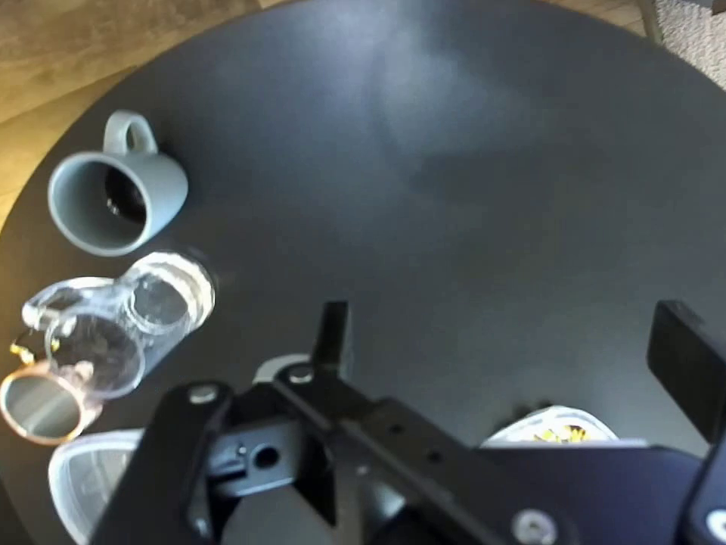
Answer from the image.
Prompt: Work out which of the spot at pixel <341, 43> and the spot at pixel <183, 366> is closer to the camera. Tell me briefly.
Response: The spot at pixel <341, 43>, it seems.

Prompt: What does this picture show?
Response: A robot gripper is seen over a round dark table with a grey mug, a clear glass mug, a copper-coloured cup and a few partly hidden containers on it.

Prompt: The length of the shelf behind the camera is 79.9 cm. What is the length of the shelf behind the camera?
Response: 79.9 cm

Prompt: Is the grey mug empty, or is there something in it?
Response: The grey mug has some dark liquid in it.

Prompt: What distance separates the spot at pixel <313, 213> from the camera? Tell me briefly.
Response: Roughly 23.1 inches from the viewpoint.

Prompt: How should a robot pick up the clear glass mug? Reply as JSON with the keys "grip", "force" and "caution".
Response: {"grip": "close the fingers around the body or hold the handle", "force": "gentle but firm", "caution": "it looks like glass, so avoid knocking it against the things beside it"}

